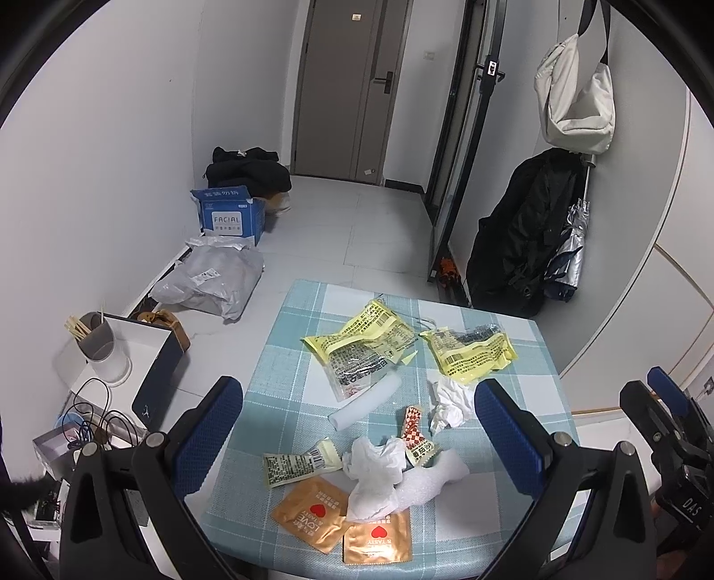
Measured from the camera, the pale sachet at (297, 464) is 8.8 inches away.
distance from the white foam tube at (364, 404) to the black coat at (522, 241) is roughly 18.7 inches
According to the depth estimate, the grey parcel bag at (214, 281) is 33.5 inches from the camera.
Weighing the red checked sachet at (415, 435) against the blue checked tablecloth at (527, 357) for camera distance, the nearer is the red checked sachet.
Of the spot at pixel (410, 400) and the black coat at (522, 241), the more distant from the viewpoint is the black coat at (522, 241).
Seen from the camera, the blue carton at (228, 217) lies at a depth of 45.3 inches.
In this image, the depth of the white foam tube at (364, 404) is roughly 11.2 inches.
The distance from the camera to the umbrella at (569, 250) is 16.6 inches.
